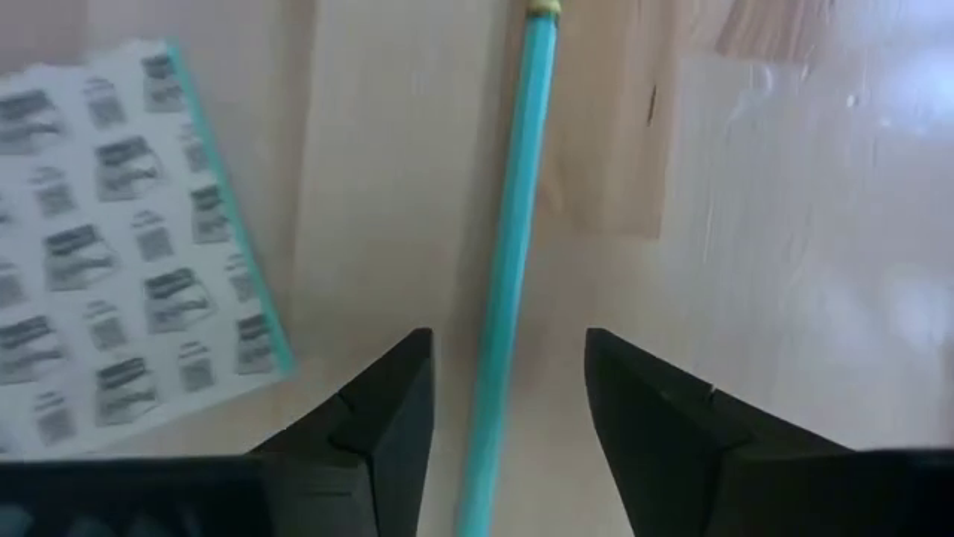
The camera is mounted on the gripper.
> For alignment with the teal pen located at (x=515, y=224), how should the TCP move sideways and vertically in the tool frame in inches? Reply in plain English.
Jog 0.1 inches left and 1.0 inches up.
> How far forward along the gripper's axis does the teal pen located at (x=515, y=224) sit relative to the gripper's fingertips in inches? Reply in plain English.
Around 0.4 inches forward.
